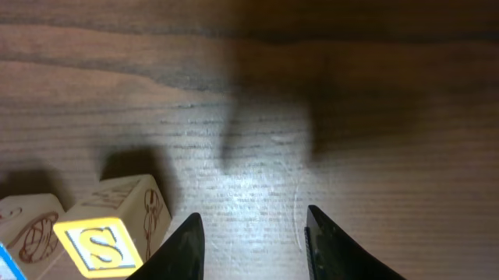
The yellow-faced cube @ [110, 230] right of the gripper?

no

